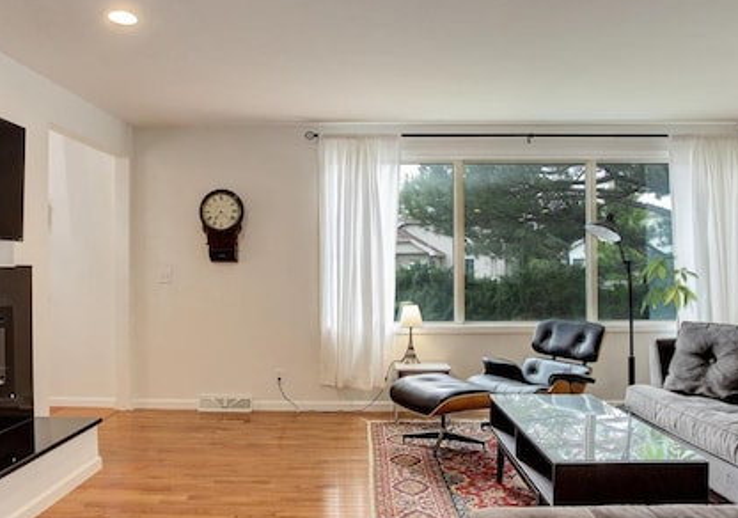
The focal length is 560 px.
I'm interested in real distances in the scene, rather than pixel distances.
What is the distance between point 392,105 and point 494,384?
2.06 m

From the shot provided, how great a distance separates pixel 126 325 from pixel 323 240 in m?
1.72

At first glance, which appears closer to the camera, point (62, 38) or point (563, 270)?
point (62, 38)

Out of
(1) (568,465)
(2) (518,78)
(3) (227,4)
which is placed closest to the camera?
(1) (568,465)

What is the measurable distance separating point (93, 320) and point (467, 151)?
3.40m

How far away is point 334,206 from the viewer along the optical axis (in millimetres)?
4413

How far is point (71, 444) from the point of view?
2.77 metres

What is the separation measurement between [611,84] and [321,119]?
6.73 ft

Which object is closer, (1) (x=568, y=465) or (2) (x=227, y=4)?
(1) (x=568, y=465)

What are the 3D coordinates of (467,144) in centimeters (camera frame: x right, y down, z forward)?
(81, -93, 463)

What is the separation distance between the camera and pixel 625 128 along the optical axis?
15.0 ft

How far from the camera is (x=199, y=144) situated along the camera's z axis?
179 inches

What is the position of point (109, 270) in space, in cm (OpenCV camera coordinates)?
(-214, 10, 456)

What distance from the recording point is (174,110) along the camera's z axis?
13.5ft

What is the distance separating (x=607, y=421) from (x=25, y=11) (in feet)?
10.8

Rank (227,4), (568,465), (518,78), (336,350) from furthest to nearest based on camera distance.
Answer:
(336,350) → (518,78) → (227,4) → (568,465)

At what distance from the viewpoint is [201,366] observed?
446cm

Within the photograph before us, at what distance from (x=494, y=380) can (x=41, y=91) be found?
337 centimetres

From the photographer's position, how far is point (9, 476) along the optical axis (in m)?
2.26

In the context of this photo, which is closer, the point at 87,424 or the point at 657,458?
the point at 657,458

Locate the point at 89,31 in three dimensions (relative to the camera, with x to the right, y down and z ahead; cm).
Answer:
(-136, -110, 278)

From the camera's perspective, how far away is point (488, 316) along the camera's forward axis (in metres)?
4.63

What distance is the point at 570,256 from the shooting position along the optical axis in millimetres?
4686
